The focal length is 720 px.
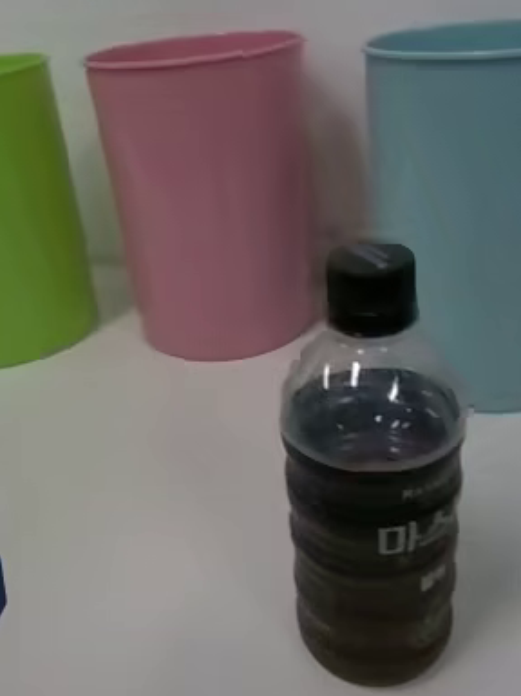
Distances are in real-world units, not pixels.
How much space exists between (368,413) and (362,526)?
0.042m

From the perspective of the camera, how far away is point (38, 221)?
55.0cm

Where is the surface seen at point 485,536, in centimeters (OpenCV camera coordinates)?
(11.7, 9.8, 36.5)

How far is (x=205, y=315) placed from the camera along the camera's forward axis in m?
0.538

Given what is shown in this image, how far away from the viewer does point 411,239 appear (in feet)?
1.408

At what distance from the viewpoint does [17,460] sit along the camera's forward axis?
460 mm

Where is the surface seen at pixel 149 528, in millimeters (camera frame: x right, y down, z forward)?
(-62, 100, 392)

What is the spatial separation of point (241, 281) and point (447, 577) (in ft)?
0.985

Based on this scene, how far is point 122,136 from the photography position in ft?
1.603

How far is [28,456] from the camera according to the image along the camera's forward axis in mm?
463

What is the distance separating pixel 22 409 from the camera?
0.518 metres

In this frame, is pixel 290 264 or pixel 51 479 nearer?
pixel 51 479

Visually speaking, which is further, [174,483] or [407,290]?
[174,483]

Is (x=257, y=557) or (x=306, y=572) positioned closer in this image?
(x=306, y=572)

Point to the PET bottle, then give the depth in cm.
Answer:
[373, 478], 23.7 cm

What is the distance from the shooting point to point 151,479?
430mm

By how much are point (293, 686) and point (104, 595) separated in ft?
0.357

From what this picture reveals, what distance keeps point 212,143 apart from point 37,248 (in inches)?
6.79
